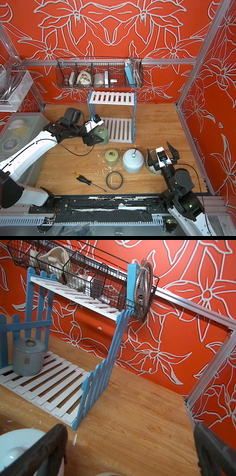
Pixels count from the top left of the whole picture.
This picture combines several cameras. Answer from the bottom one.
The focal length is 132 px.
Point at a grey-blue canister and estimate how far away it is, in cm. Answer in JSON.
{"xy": [28, 357], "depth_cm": 38.0}
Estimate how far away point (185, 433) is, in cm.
48.4
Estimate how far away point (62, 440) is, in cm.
9.0
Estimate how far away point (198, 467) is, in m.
0.390
